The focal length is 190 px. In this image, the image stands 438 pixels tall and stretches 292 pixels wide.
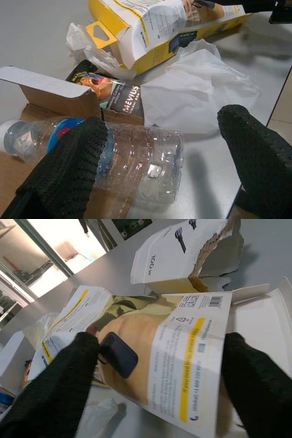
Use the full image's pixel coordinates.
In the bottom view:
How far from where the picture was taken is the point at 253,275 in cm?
16.0

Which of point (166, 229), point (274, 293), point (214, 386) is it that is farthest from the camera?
point (166, 229)

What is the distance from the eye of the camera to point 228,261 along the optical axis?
190mm

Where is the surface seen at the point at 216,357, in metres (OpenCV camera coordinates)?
(0.029, 0.013, 0.076)

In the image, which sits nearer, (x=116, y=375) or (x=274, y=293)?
(x=116, y=375)

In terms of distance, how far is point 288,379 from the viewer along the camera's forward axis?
6.1 cm

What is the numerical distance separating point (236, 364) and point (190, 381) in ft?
0.070

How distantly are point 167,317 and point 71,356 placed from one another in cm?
5.6

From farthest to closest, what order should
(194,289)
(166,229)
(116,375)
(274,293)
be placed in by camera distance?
1. (166,229)
2. (194,289)
3. (274,293)
4. (116,375)

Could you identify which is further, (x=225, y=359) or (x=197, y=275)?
(x=197, y=275)

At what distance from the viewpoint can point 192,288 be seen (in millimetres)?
159

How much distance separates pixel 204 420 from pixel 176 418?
0.013 metres

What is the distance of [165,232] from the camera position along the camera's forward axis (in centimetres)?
18.7

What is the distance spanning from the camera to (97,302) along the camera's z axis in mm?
169

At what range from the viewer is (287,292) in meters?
0.121

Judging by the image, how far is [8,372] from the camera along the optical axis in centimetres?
23.6

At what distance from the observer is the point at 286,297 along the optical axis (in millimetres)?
119

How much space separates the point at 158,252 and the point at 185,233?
0.030 m

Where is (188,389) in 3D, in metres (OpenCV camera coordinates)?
(0.019, 0.027, 0.080)

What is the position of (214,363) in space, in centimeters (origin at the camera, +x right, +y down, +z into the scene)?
(2.9, 1.5, 7.5)

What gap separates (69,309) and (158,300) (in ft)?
0.330

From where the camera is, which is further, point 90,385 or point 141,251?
point 141,251

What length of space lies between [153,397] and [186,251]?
11.7cm
